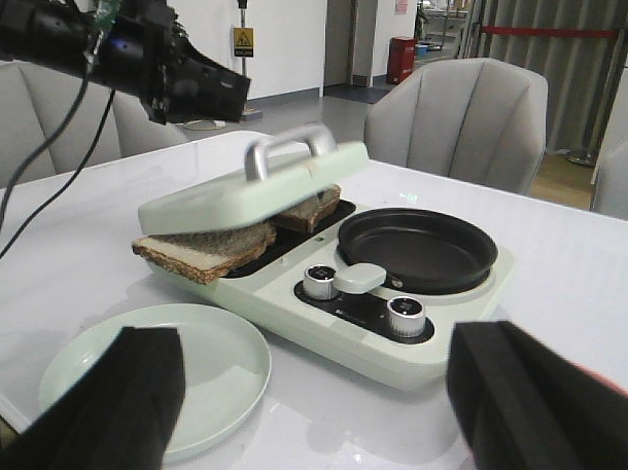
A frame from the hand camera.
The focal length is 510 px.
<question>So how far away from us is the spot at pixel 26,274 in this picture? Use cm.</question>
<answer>It's 59.2cm away.</answer>
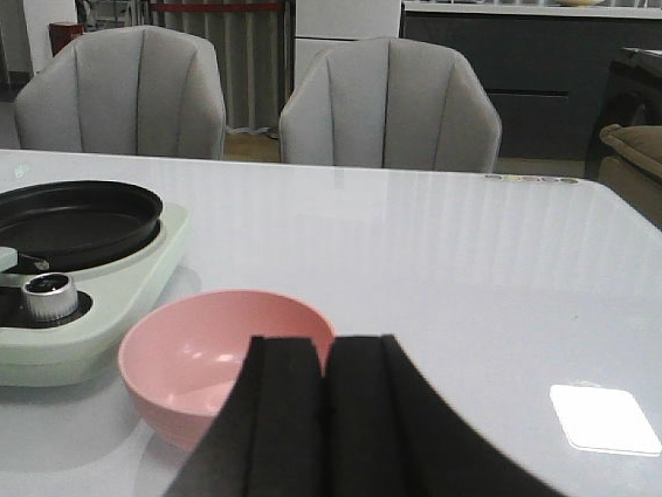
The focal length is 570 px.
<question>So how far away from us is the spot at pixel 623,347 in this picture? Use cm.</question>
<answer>It's 48.7cm away.</answer>
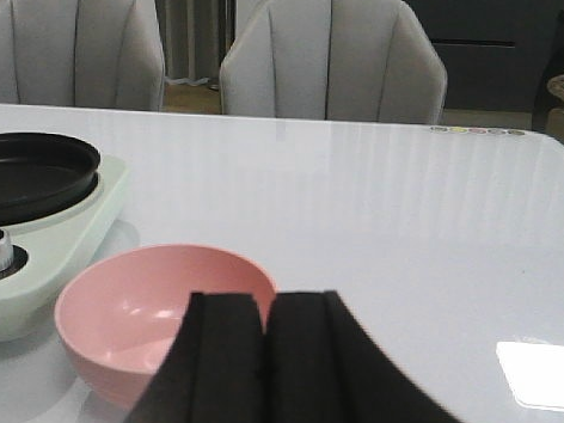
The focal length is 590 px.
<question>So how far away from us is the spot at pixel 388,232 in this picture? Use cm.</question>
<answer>It's 58.4cm away.</answer>
